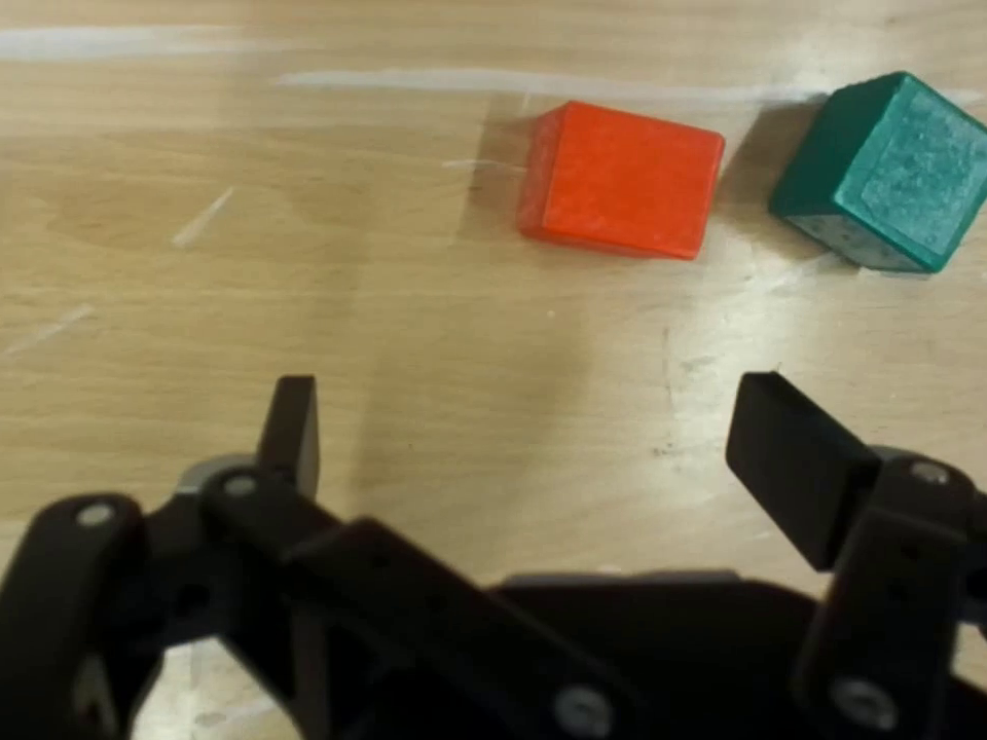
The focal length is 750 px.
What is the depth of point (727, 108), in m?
0.189
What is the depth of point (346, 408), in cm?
18.8
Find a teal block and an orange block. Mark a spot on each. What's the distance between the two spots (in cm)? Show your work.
Teal block: at (898, 175), depth ≈ 17.1 cm
Orange block: at (632, 182), depth ≈ 16.6 cm
Gap across the image ≈ 6.2 cm
Depth gap = 17.1 - 16.6 = 0.5 cm
Total distance = √(gap across the image² + depth gap²) = √(6.2² + 0.5²) = 6.2 cm
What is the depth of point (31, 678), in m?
0.077
